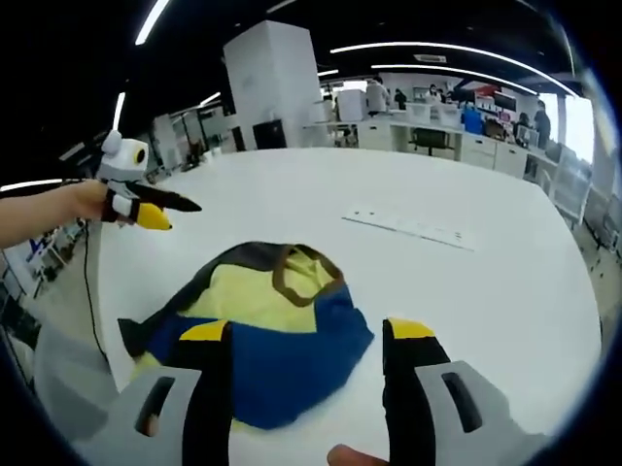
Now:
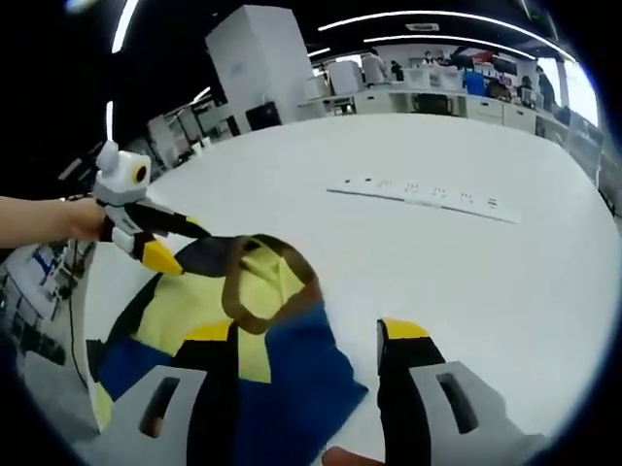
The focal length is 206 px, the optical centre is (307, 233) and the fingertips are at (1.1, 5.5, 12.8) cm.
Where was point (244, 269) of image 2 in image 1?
[285, 267]
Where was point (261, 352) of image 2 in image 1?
[307, 315]
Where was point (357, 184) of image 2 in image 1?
[363, 216]
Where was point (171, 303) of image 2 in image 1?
[230, 288]
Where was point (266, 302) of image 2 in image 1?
[307, 288]
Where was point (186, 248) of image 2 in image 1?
[234, 248]
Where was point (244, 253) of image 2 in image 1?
[287, 256]
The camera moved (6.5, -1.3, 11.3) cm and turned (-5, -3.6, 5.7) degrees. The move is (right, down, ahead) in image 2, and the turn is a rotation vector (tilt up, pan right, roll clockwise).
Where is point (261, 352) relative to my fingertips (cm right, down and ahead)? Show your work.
Match in image 1: (307, 315)
Lens distortion: too large to triangulate
Depth ≈ 14.7 cm
Right of the camera ≈ -3.7 cm
Down from the camera ≈ 9.9 cm
Offset = (right, down, depth) - fingertips = (-3.7, 9.9, 14.7) - (1.1, 5.5, 12.8) = (-4.8, 4.4, 1.9) cm
Between the fingers? no
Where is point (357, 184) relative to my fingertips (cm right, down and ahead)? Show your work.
Match in image 1: (363, 216)
Lens distortion: small
Corrected for the turn = (363, 216) rotated by (5, 3.6, -5.7) degrees = (375, 191)
Parallax in x = 375 - 357 = 18 px
Pixels from centre = 375 - 307 = 68 px
Depth = (focal length * move right - pixels from centre * move ahead) / parallax = (206 * 6.5 - 68 * 11.3) / 18 = (1339 - 768.4) / 18 = 570.6 / 18 = 31.7 cm
Right of the camera ≈ 8.0 cm
Down from the camera ≈ -7.8 cm
Offset = (right, down, depth) - fingertips = (8.0, -7.8, 31.7) - (1.1, 5.5, 12.8) = (6.9, -13.3, 18.9) cm
Between the fingers? no
